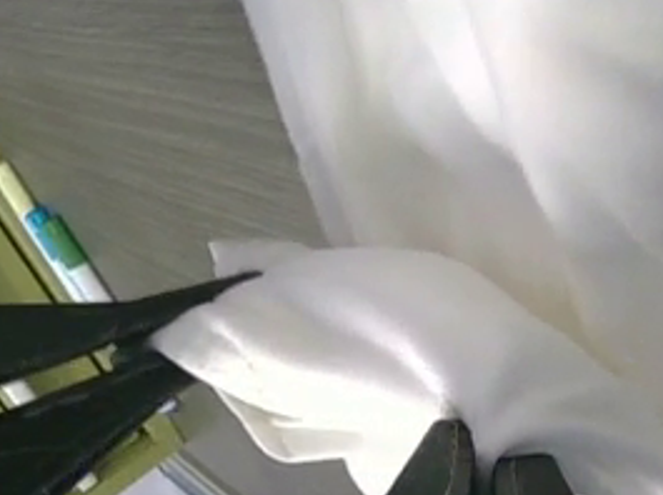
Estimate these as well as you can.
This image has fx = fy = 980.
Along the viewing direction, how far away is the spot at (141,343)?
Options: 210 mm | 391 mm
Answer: 210 mm
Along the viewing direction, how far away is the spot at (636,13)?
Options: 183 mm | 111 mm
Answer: 111 mm
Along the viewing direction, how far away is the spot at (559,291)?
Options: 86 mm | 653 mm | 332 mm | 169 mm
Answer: 169 mm
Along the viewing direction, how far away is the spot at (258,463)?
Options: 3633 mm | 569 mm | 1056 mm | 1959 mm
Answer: 569 mm
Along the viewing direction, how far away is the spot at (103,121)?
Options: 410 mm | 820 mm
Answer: 410 mm
